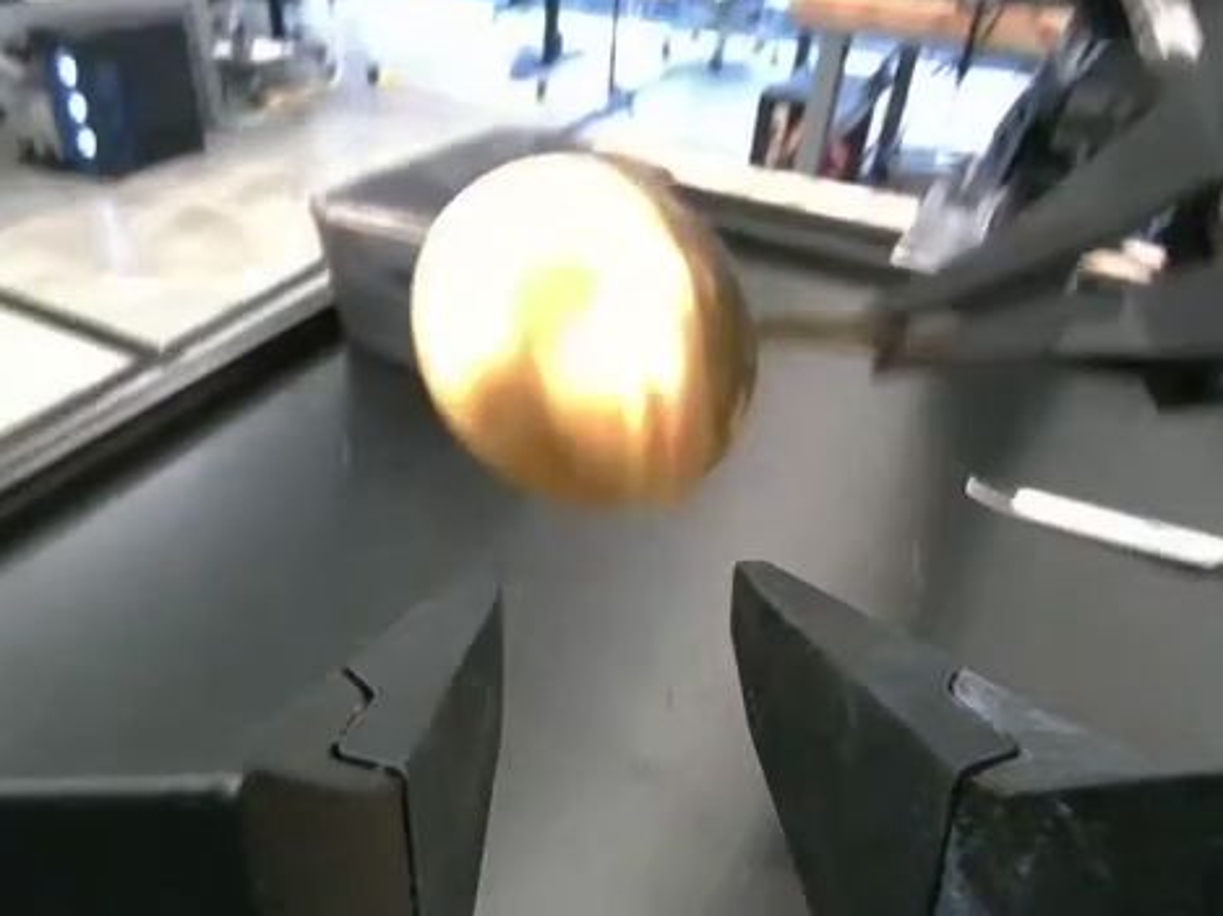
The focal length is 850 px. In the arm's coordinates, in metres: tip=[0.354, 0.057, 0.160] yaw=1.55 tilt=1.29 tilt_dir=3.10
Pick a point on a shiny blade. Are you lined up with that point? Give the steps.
Shiny blade: pixel (1179, 546)
Spot straight below the gripper: below the image
Error right in the image ≈ 0.282 m
Error up in the image ≈ 0.201 m
Image right, in the arm's axes = (cos(yaw), sin(yaw)) = (cos(1.55), sin(1.55)) = (0.021, 1.000)
Image up, in the arm's axes = (-sin(yaw), cos(yaw)) = (-1.000, 0.021)
Move = error right * image right + error up * image up = 0.282 * (0.021, 1.000) + 0.201 * (-1.000, 0.021) = (-0.195, 0.286) m
New position = tip + move = (0.354, 0.057) + (-0.195, 0.286) = (0.159, 0.343) m
Distance to move = sqrt((-0.195)^2 + 0.286^2) = 0.346 m
Lined up (within 0.02 m)? 0.346 >= 0.02, so no
